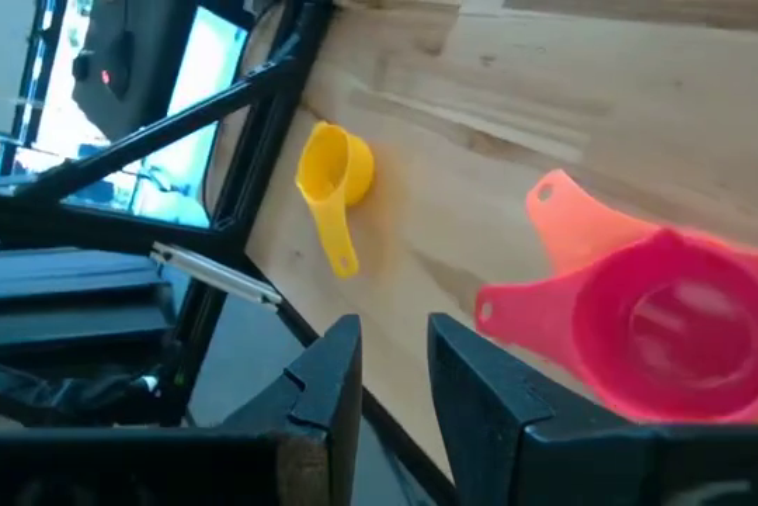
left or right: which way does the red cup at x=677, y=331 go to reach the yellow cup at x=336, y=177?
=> left
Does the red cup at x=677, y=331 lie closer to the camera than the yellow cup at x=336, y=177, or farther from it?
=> closer
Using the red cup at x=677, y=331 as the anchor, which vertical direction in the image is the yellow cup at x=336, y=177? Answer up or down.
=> up
